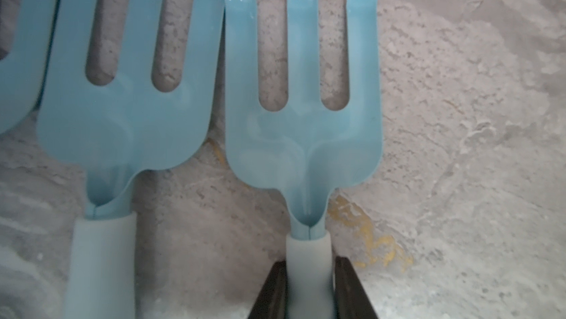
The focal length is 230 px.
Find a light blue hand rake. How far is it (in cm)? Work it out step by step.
Position in the image: (306, 149)
Edges: (225, 134), (381, 134)
Size in the image = 381 - 225 = 156 px
True size: about 6.5 cm
Distance = focal length * true size / size in the image = 230 * 6.5 / 156 = 9.6 cm
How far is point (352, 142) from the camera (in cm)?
9.7
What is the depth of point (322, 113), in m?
0.096
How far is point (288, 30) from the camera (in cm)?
9.7
